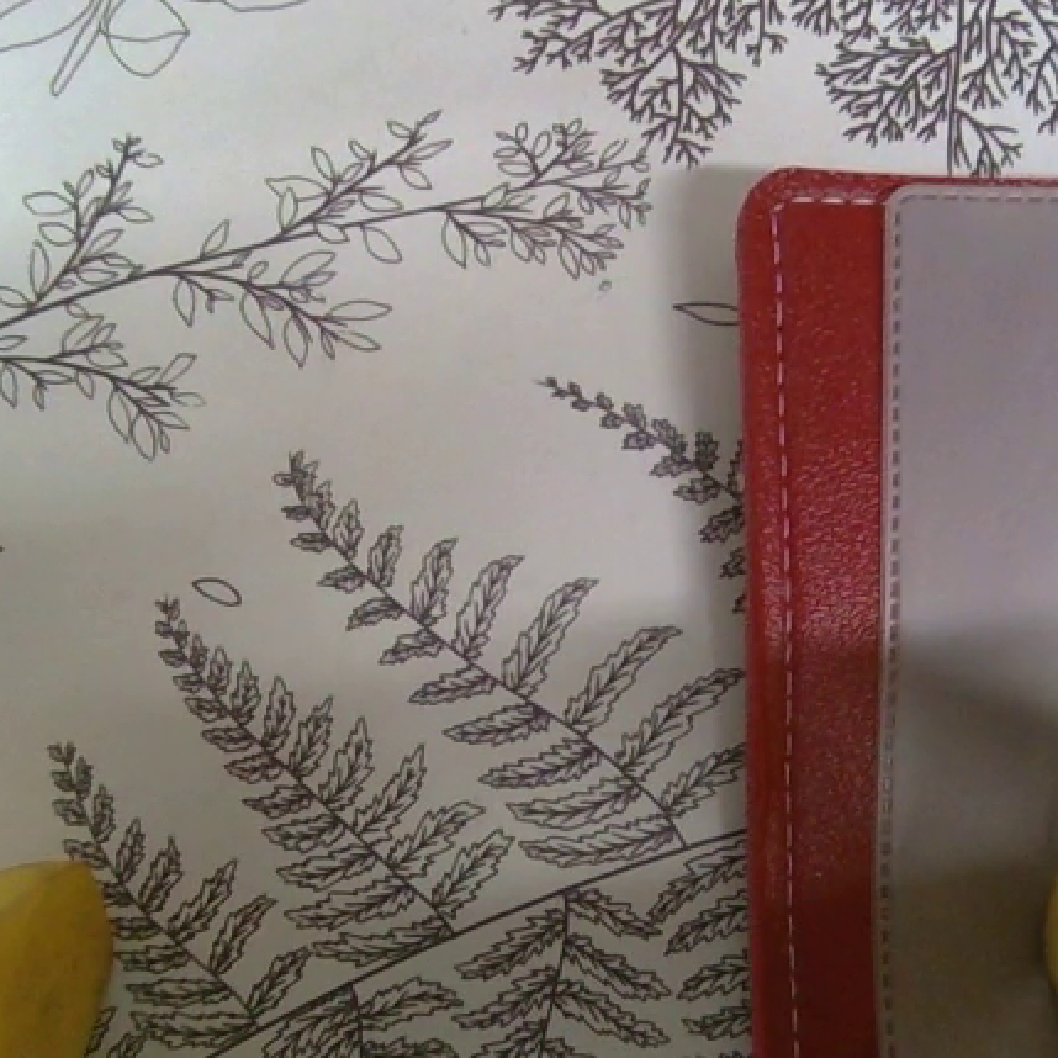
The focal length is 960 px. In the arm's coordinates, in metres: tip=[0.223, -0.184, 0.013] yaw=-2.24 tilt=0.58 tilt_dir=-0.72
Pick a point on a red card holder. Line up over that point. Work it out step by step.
Red card holder: at (815, 252)
Going straight down, the gripper lands at: (580, 893)
Gap right in the image ≈ 0.023 m
Gap up in the image ≈ 0.061 m
Image right, in the arm's axes = (cos(yaw), sin(yaw)) = (cos(-2.24), sin(-2.24)) = (-0.620, -0.784)
Image up, in the arm's axes = (-sin(yaw), cos(yaw)) = (0.784, -0.620)
Move = gap right × image right + gap up × image up = 0.023 × (-0.620, -0.784) + 0.061 × (0.784, -0.620) = (0.034, -0.056) m
Target = tip + move = (0.223, -0.184) + (0.034, -0.056) = (0.257, -0.240) m
Length of the move = √(0.034² + (-0.056)²) = 0.066 m
Lined up already (within 0.02 m)? 0.066 ≥ 0.02, so no
